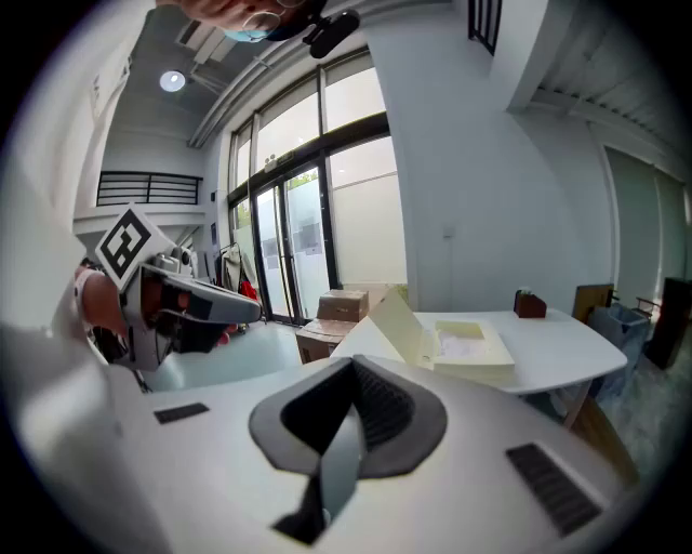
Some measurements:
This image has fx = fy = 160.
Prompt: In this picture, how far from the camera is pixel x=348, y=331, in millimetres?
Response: 1329 millimetres

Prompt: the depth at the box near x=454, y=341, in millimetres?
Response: 547 millimetres

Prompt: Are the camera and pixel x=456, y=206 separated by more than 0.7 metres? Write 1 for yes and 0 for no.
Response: 1

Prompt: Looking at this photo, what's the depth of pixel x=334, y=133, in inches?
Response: 65.7 inches

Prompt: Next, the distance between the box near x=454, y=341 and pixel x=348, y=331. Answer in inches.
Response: 36.0 inches

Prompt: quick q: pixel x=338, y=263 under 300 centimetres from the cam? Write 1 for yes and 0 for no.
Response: 1

